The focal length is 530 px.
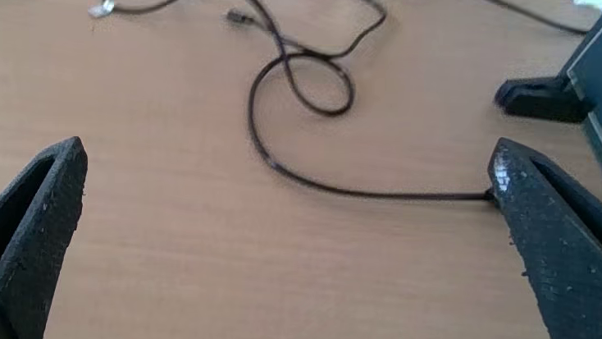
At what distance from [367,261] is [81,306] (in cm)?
15.7

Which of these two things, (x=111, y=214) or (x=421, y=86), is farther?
(x=421, y=86)

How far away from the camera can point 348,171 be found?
0.353 m

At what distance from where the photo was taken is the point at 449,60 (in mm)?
452

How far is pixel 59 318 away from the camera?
24.9 cm

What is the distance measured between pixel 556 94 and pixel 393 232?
18.7cm

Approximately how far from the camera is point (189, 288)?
275mm

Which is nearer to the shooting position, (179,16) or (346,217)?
(346,217)

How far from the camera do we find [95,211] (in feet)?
0.963

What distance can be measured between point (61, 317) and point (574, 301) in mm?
230

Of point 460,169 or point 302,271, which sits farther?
point 460,169

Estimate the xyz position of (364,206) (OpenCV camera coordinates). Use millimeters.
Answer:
(38, 23, 337)

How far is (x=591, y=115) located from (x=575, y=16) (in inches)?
6.32

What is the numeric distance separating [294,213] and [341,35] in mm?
191

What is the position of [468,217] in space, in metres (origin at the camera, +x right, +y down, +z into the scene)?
(0.104, 0.030, 0.348)

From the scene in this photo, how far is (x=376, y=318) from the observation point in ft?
0.940

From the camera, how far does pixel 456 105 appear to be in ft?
1.370

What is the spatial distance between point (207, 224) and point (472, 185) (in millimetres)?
180

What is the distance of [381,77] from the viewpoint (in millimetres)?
422

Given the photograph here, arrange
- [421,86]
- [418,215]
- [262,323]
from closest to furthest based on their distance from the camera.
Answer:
[262,323]
[418,215]
[421,86]

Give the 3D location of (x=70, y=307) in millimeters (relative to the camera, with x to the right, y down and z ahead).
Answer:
(-115, 68, 253)

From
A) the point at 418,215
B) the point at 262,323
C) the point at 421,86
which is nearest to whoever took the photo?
the point at 262,323

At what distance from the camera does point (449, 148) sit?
1.263ft
